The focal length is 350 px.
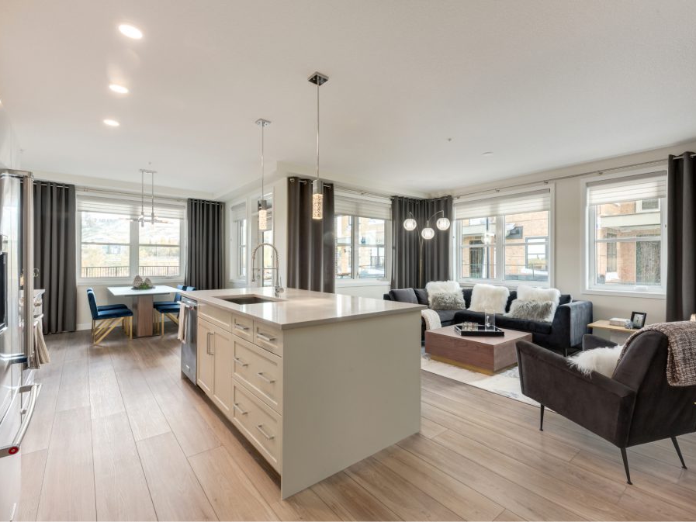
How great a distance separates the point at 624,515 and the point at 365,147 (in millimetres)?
3966

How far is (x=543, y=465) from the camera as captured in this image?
2073mm

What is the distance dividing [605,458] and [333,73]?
3189mm

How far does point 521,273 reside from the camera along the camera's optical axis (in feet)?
19.4

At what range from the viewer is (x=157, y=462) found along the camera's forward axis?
2170mm

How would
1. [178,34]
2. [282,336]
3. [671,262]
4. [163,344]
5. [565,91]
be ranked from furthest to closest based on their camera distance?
[163,344]
[671,262]
[565,91]
[178,34]
[282,336]

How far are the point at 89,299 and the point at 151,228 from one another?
7.28 ft

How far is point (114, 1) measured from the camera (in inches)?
77.7

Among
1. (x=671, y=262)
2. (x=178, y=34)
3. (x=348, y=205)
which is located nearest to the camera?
(x=178, y=34)

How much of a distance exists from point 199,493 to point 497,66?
10.9ft

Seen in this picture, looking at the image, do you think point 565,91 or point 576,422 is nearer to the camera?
point 576,422

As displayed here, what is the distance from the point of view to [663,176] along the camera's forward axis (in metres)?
4.36

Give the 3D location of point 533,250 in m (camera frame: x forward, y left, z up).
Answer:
(5.74, -3.09, 0.17)

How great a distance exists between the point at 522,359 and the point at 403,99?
7.65ft

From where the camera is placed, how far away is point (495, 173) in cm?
560

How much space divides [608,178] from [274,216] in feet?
16.0

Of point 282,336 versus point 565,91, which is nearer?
point 282,336

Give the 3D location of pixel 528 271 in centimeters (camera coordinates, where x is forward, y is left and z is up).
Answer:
(582, -304, -18)

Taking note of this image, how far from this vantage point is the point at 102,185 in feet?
20.1

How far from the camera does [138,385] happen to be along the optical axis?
346 centimetres

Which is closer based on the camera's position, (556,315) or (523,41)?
(523,41)

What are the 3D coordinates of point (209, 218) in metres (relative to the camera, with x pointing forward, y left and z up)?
(7.38, 2.87, 0.89)

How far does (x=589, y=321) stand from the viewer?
486 centimetres
